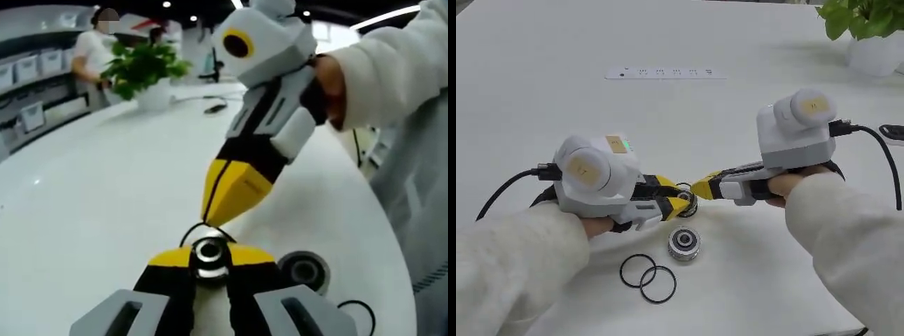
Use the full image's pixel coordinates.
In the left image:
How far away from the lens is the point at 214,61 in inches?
69.93

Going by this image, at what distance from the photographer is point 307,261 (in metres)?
0.109

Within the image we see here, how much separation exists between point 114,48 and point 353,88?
29.92 inches

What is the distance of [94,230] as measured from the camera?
15.4 cm

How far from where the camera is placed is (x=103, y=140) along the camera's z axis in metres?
0.405

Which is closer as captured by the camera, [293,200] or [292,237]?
[292,237]

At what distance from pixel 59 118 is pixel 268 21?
2481 mm

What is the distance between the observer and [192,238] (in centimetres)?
15.5

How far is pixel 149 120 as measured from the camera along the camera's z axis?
0.534 meters

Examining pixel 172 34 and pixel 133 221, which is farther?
pixel 172 34

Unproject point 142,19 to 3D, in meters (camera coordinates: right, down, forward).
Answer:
(-1.611, -3.111, 2.645)

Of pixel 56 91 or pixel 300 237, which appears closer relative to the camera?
pixel 300 237

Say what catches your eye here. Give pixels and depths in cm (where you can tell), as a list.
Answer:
- wheel (211,252): 12.4 cm
- thin black ring (189,232)

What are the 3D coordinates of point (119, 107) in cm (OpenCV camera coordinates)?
(-63.0, -37.0, 95.2)

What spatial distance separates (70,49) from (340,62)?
2415 millimetres

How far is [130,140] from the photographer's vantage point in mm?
392

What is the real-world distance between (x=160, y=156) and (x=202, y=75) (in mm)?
1782

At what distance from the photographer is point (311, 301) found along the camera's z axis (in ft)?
0.163
